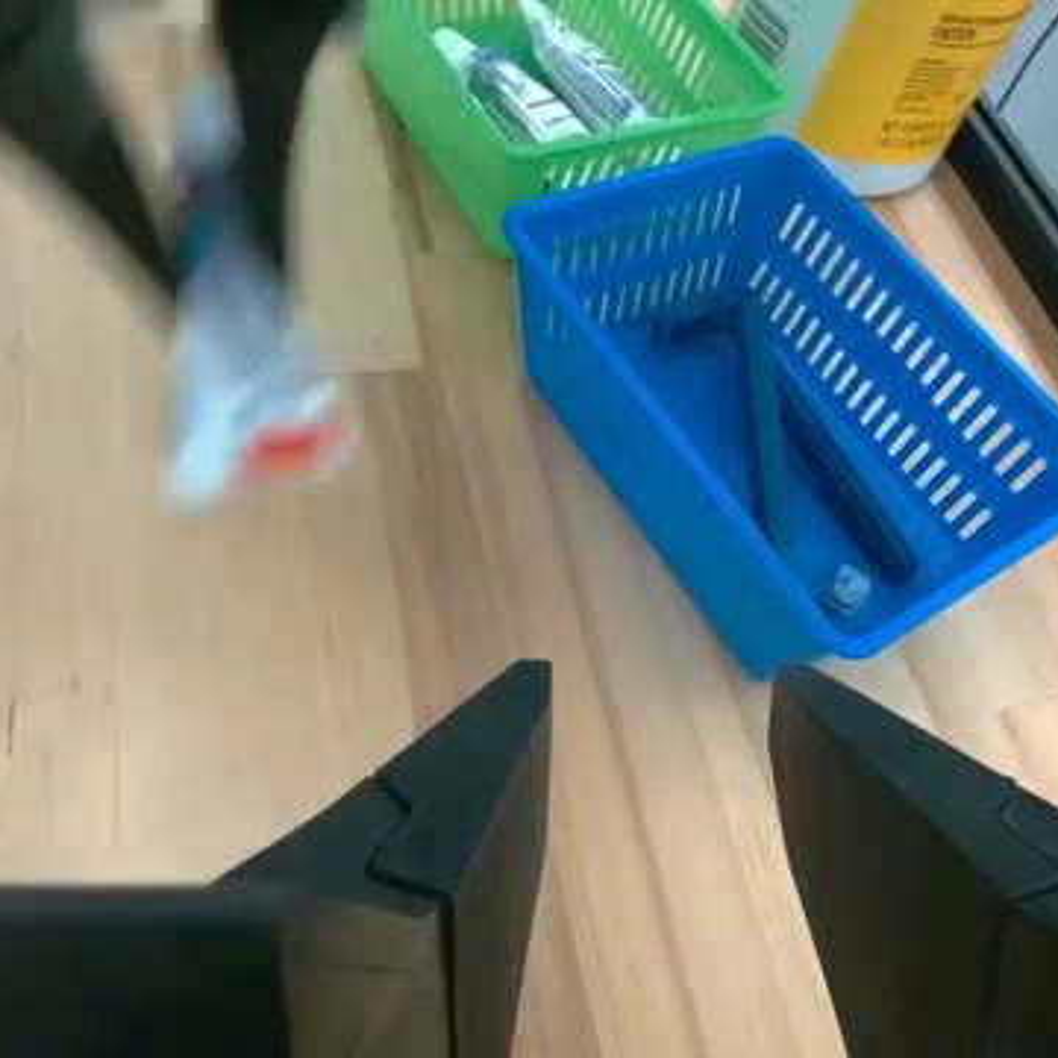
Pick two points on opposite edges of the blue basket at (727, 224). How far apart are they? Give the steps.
True size ≈ 11.4 cm
Edges: (620, 495), (925, 269)
Size in pixels = sqrt((925 - 620)^2 + (495 - 269)^2) = 380 px
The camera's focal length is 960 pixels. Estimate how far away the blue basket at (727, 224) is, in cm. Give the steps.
Distance = focal length * true size / size in pixels = 960 * 11.4 / 380 = 28.8 cm
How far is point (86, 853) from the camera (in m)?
0.207
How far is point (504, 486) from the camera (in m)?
0.281
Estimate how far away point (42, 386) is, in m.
0.265
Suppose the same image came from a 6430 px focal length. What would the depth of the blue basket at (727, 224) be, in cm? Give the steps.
Distance = focal length * true size / size in pixels = 6430 * 11.4 / 380 = 192.9 cm
